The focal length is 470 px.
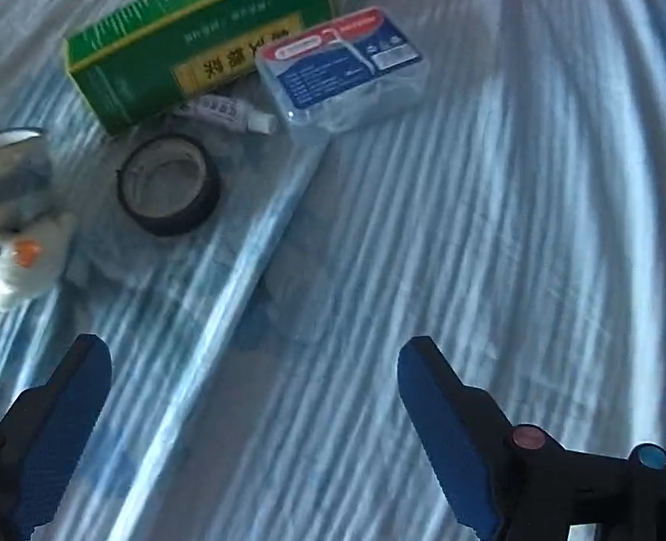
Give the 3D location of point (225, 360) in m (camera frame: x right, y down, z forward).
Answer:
(-0.048, 0.042, 0.210)

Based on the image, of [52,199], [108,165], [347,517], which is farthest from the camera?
[108,165]

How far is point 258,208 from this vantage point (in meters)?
0.23

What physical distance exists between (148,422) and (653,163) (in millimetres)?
306

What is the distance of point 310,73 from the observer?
0.22 metres

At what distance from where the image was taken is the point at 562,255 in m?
0.22

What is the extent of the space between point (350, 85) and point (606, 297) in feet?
0.55

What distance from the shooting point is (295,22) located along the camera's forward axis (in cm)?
23.7

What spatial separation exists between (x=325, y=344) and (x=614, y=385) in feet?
0.48

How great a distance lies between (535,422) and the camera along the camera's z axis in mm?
194

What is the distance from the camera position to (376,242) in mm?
223

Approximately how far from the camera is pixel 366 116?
23.7cm

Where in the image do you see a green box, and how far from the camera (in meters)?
[199, 33], 0.217 meters

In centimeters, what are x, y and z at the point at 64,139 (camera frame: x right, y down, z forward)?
(-16.9, -8.1, 25.3)

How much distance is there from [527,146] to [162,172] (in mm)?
200

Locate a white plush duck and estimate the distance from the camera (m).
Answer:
(20, 260), 0.196 m

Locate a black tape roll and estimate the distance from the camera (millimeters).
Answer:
(170,184), 237 millimeters

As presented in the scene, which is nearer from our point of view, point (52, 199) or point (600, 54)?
point (52, 199)

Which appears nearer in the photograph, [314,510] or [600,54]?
[314,510]

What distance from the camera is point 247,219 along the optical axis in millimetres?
230

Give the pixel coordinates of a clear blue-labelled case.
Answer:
[343, 67]
